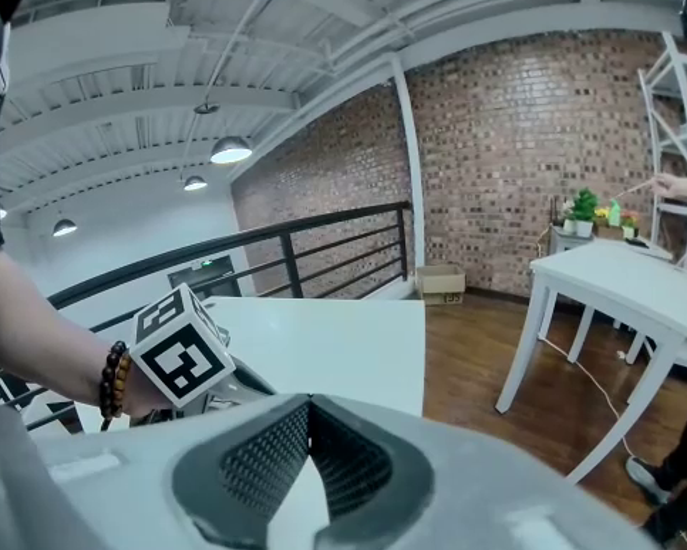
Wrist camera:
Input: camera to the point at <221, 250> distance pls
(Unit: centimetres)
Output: That's 105.9 cm.
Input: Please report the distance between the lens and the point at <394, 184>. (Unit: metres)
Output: Close to 2.348 m.
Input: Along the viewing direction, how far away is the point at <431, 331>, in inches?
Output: It's roughly 66.1 in from the lens.
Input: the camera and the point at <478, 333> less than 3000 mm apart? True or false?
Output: True.
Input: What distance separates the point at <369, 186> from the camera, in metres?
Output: About 2.571 m.
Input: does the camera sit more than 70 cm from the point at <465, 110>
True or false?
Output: True.
